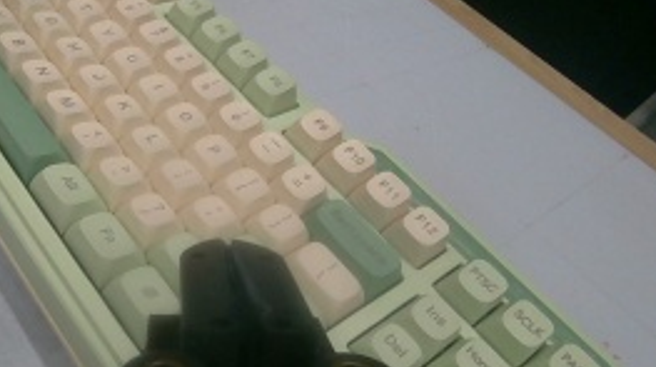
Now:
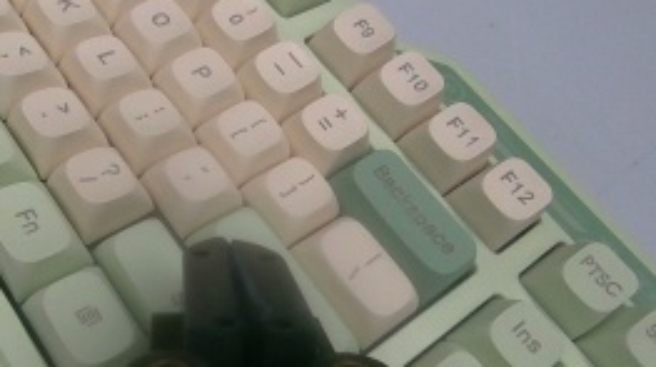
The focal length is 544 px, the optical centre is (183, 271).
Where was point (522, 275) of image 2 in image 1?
[435, 284]
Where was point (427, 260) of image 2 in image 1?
[368, 268]
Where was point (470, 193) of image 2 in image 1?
[396, 229]
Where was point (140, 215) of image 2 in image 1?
[178, 236]
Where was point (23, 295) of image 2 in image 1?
[103, 283]
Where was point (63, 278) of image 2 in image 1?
[131, 271]
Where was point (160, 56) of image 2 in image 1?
[186, 139]
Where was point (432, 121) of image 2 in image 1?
[368, 182]
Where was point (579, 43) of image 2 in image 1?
[484, 142]
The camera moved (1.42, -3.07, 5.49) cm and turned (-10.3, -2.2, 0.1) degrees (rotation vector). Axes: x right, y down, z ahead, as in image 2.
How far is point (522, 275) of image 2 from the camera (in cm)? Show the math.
In image 1: (435, 284)
Lens distortion: small
Without the rotation = (435, 284) rotated by (10.3, 2.2, -0.1) degrees = (464, 184)
Disparity in y = 184 - 275 = -91 px
Pixels from centre = 184 - 271 = -87 px
Depth = (focal length * move down - pixels from centre * move ahead) / disparity = (544 * (-3.07) - (-87) * 5.49) / (-91) = (-1670.08 - (-477.63)) / (-91) = -1192.45 / (-91) = 13.1 cm
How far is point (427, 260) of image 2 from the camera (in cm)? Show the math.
In image 1: (368, 268)
Lens distortion: small
Without the rotation = (368, 268) rotated by (10.3, 2.2, -0.1) degrees = (395, 168)
Disparity in y = 168 - 260 = -92 px
Pixels from centre = 168 - 271 = -103 px
Depth = (focal length * move down - pixels from centre * move ahead) / disparity = (544 * (-3.07) - (-103) * 5.49) / (-92) = (-1670.08 - (-565.47)) / (-92) = -1104.61 / (-92) = 12.0 cm
